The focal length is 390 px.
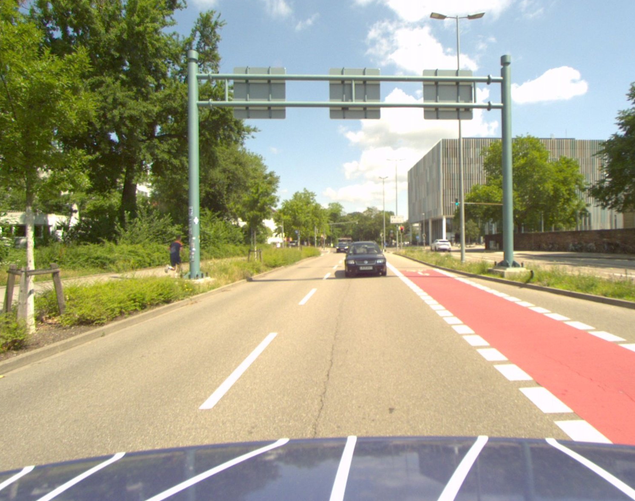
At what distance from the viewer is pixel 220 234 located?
103 feet

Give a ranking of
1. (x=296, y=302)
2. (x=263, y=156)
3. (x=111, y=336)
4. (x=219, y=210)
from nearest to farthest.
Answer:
(x=111, y=336) < (x=296, y=302) < (x=219, y=210) < (x=263, y=156)

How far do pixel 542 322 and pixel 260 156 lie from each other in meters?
54.7

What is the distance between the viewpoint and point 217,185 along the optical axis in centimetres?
3539

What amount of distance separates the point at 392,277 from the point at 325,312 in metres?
7.69

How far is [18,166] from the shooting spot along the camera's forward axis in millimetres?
6661

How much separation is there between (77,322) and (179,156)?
18.3 metres

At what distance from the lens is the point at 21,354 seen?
6025mm

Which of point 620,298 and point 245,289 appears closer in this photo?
point 620,298

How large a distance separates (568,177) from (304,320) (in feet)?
163

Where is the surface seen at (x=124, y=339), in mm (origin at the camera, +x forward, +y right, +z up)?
(7414, -3454, -1601)

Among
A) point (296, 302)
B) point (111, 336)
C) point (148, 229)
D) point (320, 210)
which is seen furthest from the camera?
point (320, 210)

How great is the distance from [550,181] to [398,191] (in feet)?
61.4

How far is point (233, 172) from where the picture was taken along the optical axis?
36213 millimetres

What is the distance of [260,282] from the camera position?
52.8ft

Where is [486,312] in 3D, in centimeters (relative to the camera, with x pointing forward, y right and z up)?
(799, 363, -133)

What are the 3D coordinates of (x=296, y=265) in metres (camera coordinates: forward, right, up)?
(26.50, -1.28, -1.00)

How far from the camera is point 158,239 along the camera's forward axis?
23964 millimetres

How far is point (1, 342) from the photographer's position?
5.85 metres

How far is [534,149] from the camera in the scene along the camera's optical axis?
1920 inches

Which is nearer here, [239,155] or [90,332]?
[90,332]

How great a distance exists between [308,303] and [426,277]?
22.1 ft

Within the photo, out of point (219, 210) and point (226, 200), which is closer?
point (226, 200)
